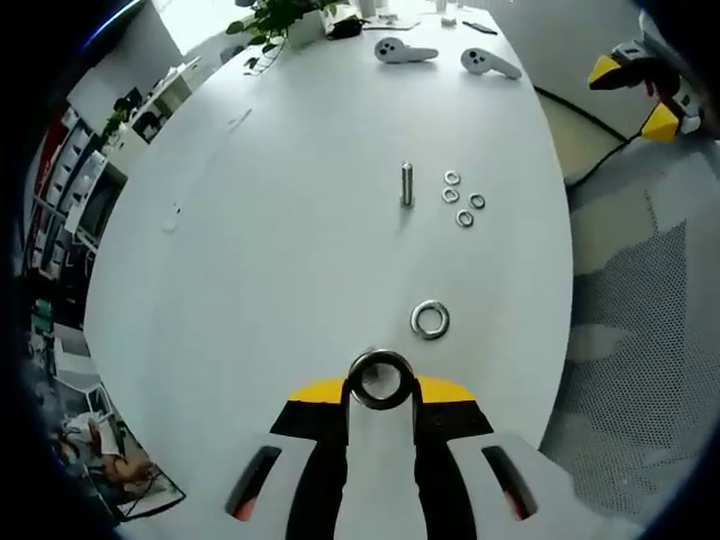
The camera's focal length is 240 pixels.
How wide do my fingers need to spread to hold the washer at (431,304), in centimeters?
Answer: ~3.5 cm.
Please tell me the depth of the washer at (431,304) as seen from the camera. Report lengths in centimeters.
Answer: ~21.3 cm.
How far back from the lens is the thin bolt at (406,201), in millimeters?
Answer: ~238 mm.
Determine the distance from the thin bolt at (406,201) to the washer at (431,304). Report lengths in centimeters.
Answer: ~10.7 cm.
